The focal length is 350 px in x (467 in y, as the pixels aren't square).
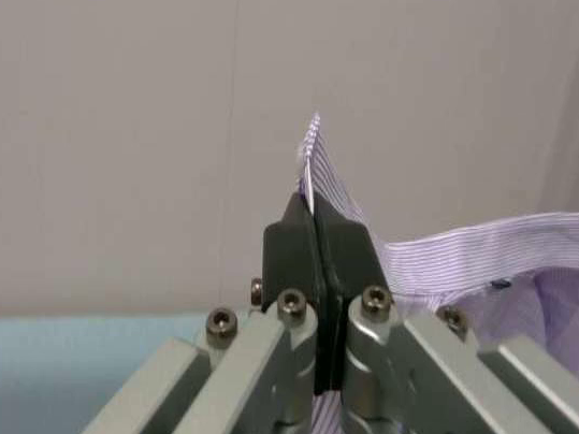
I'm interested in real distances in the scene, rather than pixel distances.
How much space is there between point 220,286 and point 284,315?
1.747 ft

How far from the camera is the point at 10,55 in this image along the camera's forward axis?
48.0 centimetres

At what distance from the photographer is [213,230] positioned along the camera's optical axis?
578mm

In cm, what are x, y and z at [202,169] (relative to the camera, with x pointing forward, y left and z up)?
(54.8, 13.9, 5.7)

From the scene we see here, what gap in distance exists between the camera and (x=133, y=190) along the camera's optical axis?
526 millimetres

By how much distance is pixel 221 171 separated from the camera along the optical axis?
0.56m

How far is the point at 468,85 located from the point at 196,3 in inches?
19.56

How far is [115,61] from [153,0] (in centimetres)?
8.6

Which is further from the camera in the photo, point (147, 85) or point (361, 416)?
point (147, 85)

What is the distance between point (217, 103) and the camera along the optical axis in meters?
0.53

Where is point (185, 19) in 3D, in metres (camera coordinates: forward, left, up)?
(0.505, 0.154, 0.217)

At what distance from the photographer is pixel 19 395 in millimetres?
498

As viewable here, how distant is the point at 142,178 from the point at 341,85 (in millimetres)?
338

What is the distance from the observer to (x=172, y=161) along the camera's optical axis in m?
0.53

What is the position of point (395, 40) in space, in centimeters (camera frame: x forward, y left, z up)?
(58.9, -17.7, 22.2)

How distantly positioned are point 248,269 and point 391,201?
283 millimetres

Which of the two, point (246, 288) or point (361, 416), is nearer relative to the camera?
point (361, 416)

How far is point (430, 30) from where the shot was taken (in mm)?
604

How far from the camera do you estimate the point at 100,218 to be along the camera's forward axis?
52.1 cm

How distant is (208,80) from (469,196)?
0.54 meters

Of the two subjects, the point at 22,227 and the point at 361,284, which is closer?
the point at 361,284
